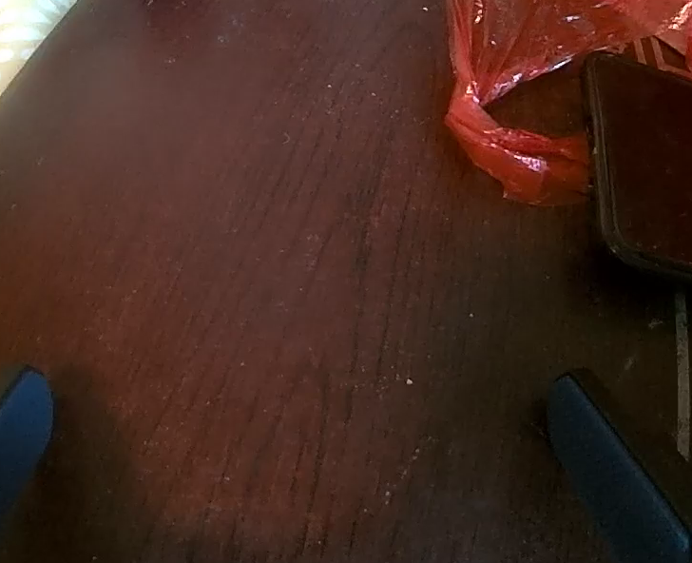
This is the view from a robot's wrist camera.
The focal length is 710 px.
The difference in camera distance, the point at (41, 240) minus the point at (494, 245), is -2.1 cm.
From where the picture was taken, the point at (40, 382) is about 10.1 cm away.
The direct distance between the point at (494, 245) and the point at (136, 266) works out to 7.4 cm.
